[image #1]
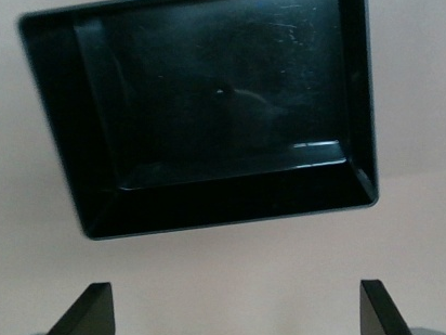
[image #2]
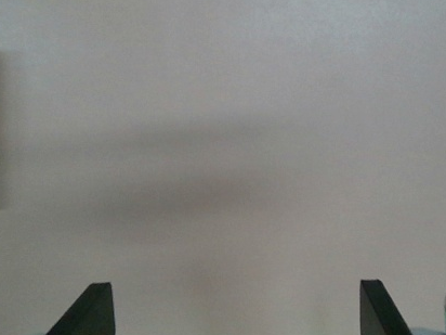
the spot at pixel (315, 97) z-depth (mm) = 614
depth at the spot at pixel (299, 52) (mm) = 600
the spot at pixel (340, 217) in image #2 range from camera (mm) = 659
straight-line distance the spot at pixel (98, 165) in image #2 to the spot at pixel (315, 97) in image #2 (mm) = 356
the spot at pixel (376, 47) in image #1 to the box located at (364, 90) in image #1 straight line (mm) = 83
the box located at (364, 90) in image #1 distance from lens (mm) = 408
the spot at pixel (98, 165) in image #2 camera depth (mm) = 687
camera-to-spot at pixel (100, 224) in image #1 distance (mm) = 485
